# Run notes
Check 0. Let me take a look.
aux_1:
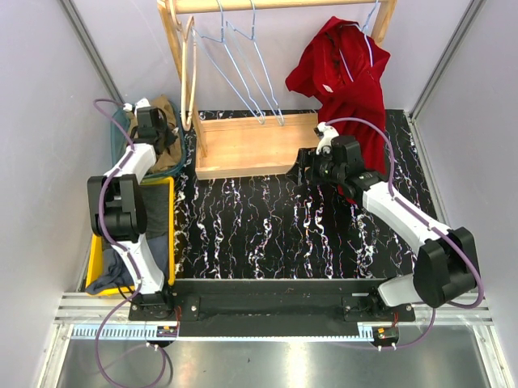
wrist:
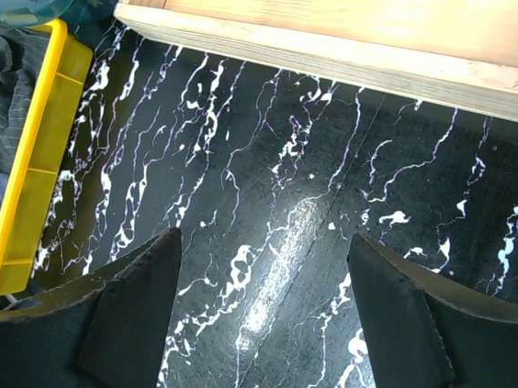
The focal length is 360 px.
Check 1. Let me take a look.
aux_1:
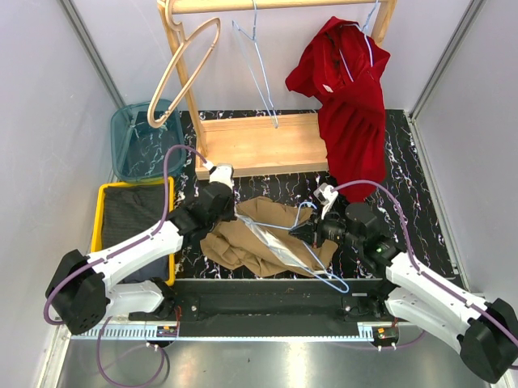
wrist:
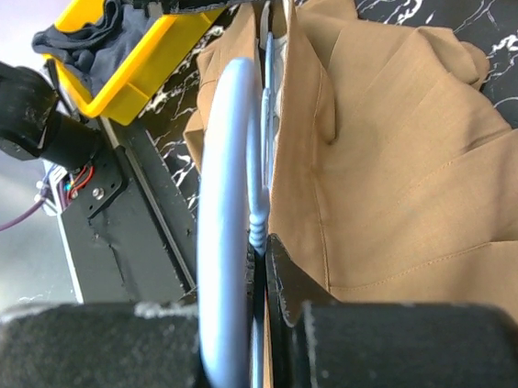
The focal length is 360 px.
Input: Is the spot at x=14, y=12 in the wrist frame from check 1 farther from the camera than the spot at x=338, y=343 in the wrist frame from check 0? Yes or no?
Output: Yes
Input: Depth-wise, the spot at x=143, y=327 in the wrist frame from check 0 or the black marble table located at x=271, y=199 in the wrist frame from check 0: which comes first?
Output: spot at x=143, y=327 in the wrist frame from check 0
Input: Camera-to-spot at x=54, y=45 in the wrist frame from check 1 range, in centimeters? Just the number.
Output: 52.4
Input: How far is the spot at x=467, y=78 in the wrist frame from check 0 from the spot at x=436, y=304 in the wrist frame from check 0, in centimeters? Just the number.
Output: 20.9
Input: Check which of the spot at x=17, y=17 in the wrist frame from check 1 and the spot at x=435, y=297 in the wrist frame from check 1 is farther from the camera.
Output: spot at x=17, y=17 in the wrist frame from check 1
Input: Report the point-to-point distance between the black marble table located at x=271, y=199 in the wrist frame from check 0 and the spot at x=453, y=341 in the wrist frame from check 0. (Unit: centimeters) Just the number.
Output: 27.9
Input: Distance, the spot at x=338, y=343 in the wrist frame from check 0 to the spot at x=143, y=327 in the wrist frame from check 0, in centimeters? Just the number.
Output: 23.6
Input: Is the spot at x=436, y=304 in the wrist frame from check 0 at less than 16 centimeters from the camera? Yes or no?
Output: Yes
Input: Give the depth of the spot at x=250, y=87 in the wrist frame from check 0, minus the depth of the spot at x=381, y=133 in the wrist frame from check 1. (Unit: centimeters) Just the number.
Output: 11.0
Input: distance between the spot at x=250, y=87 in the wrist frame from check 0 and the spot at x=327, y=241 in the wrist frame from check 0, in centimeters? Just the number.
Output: 17.3
